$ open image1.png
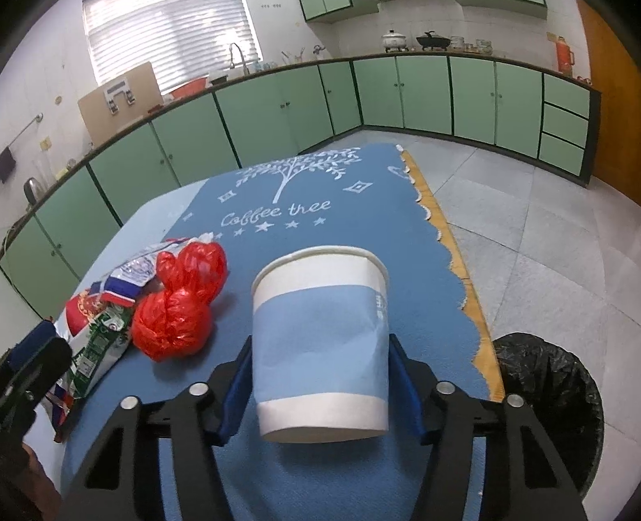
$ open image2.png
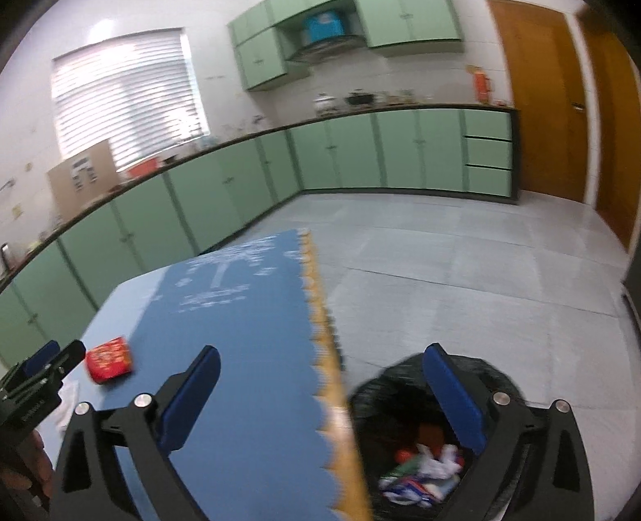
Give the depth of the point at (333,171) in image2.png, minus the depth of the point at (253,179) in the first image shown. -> 200.4 centimeters.
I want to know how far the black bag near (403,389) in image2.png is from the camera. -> 38.4 centimeters.
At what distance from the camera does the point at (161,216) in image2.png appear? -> 146.8 centimeters.
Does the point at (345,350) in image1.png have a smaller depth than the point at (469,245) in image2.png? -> Yep.
